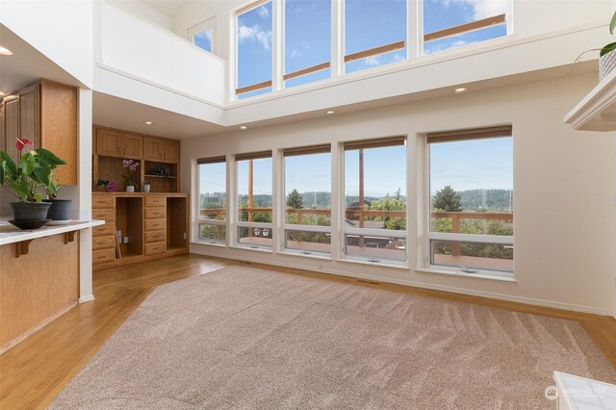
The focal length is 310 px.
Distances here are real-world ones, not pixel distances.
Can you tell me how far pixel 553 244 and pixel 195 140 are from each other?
6.20 metres

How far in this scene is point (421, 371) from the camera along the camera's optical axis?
2.09 m

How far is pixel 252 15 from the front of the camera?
555 centimetres

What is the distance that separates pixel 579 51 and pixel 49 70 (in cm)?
504

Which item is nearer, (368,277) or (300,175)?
(368,277)

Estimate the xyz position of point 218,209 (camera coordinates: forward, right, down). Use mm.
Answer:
(6418, -1869, 90)

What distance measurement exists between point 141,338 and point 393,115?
3.88 meters

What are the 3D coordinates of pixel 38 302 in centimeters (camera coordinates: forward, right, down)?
(281, -244, 89)

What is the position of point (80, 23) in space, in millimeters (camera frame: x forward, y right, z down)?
(3219, -2370, -1889)

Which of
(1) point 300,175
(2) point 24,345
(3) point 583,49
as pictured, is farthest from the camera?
(1) point 300,175

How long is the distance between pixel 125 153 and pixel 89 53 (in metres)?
2.65

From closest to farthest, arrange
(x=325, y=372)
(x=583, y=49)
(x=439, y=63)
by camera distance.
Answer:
(x=325, y=372) < (x=583, y=49) < (x=439, y=63)

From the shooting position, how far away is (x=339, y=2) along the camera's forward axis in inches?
178

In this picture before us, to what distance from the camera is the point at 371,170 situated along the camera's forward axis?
468cm

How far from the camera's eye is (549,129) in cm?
337

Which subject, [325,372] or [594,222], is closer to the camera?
[325,372]

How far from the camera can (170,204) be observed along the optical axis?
6863 millimetres

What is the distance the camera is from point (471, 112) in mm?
3764

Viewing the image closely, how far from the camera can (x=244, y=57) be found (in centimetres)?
559

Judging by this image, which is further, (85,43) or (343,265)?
(343,265)

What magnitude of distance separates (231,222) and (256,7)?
3.94m

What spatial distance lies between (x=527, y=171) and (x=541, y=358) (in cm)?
208

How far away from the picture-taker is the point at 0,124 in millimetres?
3580
